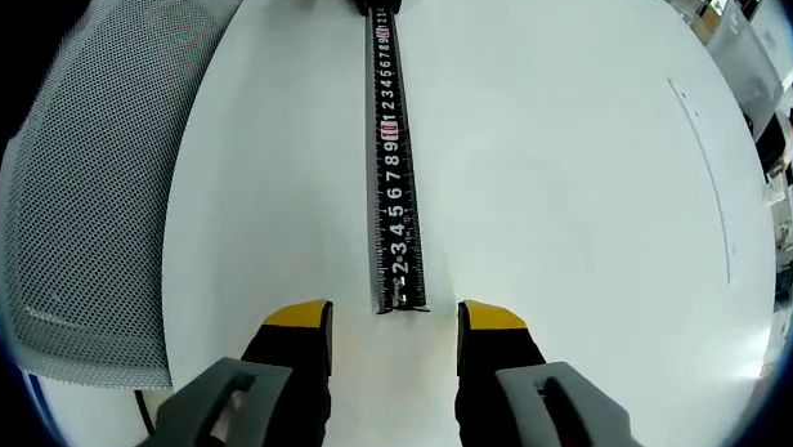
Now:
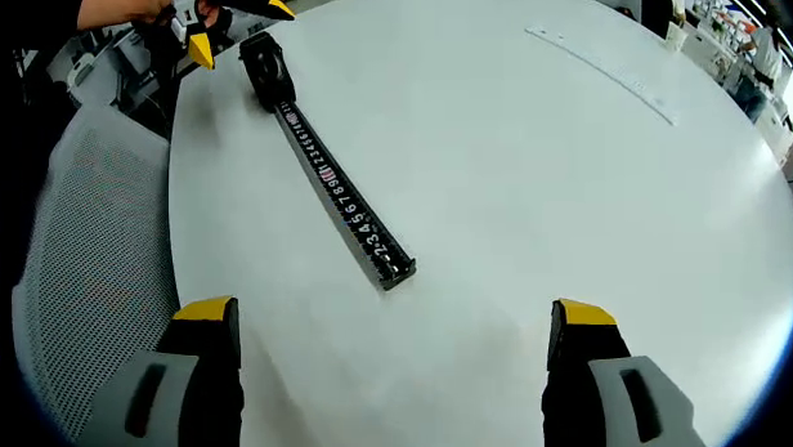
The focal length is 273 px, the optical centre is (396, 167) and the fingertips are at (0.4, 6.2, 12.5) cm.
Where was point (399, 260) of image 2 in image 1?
[413, 292]
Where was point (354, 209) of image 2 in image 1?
[398, 196]
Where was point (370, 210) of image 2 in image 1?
[414, 211]
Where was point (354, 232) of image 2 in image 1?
[382, 226]
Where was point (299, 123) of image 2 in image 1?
[388, 43]
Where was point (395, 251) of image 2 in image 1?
[414, 280]
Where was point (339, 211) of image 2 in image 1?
[378, 190]
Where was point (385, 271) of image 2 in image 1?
[390, 293]
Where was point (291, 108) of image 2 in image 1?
[387, 21]
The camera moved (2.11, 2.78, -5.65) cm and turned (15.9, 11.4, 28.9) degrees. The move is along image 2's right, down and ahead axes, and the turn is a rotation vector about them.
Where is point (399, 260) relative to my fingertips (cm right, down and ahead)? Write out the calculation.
Match in image 1: (413, 292)
Lens distortion: small
Corrected for the turn = (413, 292) rotated by (-15.9, -11.4, -28.9) degrees = (448, 378)
Parallax in y = 378 - 260 = 118 px
Pixels from centre = 378 - 167 = 211 px
Depth = (focal length × move down - pixels from centre × move ahead) / parallax = (273 × 2.78 - 211 × (-5.65)) / 118 = (758.94 - (-1192.15)) / 118 = 1951.09 / 118 = 16.5 cm
Right of the camera ≈ 0.2 cm
Down from the camera ≈ 5.8 cm
Offset = (right, down, depth) - fingertips = (0.2, 5.8, 16.5) - (0.4, 6.2, 12.5) = (-0.2, -0.4, 4.0) cm
Between the fingers? no
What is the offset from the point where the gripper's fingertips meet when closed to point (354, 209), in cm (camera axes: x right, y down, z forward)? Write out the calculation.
Match in image 1: (398, 196)
Lens distortion: small
Corrected for the turn = (398, 196) rotated by (-15.9, -11.4, -28.9) degrees = (378, 284)
Parallax in y = 284 - 209 = 75 px
Pixels from centre = 284 - 167 = 117 px
Depth = (focal length × move down - pixels from centre × move ahead) / parallax = (273 × 2.78 - 117 × (-5.65)) / 75 = (758.94 - (-661.05)) / 75 = 1419.99 / 75 = 18.9 cm
Right of the camera = (x - centre x) × depth / focal length = (354 - 396) × 18.9 / 273 = -2.9 cm
Down from the camera = (y - centre y) × depth / focal length = (209 - 167) × 18.9 / 273 = 2.9 cm
Offset = (right, down, depth) - fingertips = (-2.9, 2.9, 18.9) - (0.4, 6.2, 12.5) = (-3.3, -3.3, 6.4) cm
Between the fingers? no
